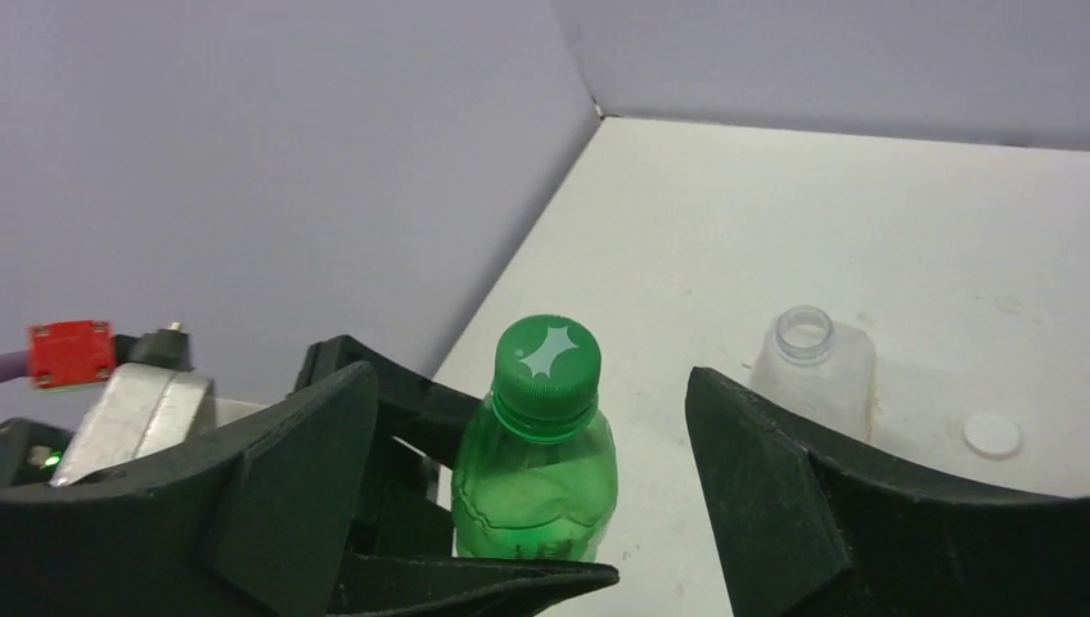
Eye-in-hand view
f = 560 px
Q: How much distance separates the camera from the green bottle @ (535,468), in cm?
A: It's roughly 17.3 centimetres from the lens.
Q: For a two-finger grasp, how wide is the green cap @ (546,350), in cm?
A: It's about 2.8 centimetres across.
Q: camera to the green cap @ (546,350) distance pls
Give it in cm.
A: It's 15.4 centimetres away.
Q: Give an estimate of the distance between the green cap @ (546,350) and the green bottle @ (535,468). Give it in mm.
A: roughly 43 millimetres
